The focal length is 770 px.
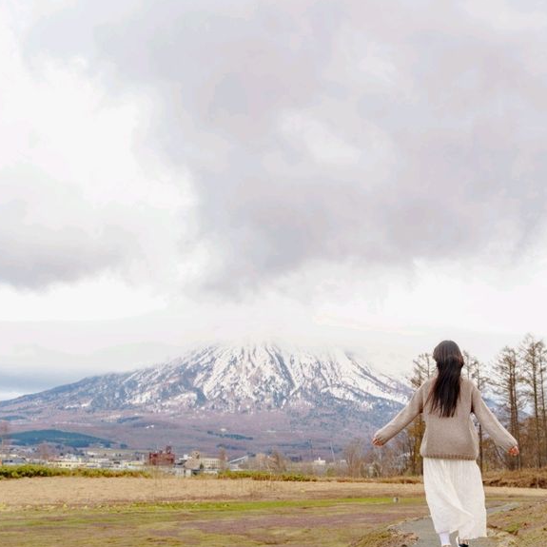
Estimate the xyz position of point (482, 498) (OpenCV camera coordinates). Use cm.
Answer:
(277, 297, 1025)

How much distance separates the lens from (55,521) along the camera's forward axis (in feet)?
88.9

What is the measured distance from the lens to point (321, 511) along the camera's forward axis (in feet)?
102

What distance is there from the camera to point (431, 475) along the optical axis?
10.3 metres

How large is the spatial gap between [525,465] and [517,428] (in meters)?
4.64

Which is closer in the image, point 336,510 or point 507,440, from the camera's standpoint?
point 507,440

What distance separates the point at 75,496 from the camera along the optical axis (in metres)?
41.7

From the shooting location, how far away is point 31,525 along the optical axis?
83.7 feet

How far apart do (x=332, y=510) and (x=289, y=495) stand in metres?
12.5

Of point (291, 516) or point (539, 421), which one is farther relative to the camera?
point (539, 421)

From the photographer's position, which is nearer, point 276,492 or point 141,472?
point 276,492

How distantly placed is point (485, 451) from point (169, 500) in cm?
4044

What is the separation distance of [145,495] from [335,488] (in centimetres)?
1396

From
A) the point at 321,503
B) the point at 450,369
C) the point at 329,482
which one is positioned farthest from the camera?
the point at 329,482

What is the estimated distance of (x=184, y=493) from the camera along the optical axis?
149 ft

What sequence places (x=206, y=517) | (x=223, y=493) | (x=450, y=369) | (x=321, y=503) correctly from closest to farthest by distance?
1. (x=450, y=369)
2. (x=206, y=517)
3. (x=321, y=503)
4. (x=223, y=493)

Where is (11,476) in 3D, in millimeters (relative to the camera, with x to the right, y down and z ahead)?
(-18547, 14370, 55056)

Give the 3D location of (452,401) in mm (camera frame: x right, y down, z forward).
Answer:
(2370, 1702, 10266)

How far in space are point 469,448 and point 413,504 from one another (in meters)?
27.3

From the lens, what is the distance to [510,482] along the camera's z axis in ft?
184

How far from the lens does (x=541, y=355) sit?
66.4 m

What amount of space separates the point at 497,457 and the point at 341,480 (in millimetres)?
21010

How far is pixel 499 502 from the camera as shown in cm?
2867
